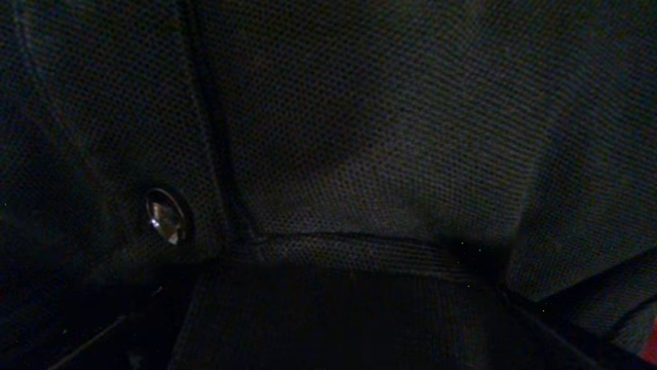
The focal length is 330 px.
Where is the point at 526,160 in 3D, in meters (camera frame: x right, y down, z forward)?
(0.042, -0.005, 0.069)

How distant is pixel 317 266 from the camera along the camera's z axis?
0.082 meters

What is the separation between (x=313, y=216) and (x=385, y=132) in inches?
0.98

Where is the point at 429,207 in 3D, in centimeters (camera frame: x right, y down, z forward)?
(2.3, 0.5, 7.3)

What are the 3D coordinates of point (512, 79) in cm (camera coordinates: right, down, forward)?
(3.6, -2.0, 6.4)

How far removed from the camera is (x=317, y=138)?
0.067 metres

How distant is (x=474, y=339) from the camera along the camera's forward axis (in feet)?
0.244

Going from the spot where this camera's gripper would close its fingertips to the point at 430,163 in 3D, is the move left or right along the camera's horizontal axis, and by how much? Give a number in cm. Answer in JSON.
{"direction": "right", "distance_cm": 2.2}

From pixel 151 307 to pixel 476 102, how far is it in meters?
0.083

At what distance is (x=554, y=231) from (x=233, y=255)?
0.079 metres

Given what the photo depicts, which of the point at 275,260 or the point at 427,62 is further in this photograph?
the point at 275,260

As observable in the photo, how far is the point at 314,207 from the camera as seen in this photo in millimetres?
74

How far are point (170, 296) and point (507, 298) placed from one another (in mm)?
80

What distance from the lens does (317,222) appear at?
0.077m

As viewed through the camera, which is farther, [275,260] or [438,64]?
[275,260]

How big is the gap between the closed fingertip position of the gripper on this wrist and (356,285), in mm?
18

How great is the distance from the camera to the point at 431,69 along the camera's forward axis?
0.203 ft

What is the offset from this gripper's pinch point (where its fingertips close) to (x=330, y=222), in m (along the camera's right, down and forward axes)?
(0.001, -0.026, -0.018)

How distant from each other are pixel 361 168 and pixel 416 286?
0.034 meters

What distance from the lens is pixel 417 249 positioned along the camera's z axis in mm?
81

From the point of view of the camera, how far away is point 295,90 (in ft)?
0.207

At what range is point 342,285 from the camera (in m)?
0.081
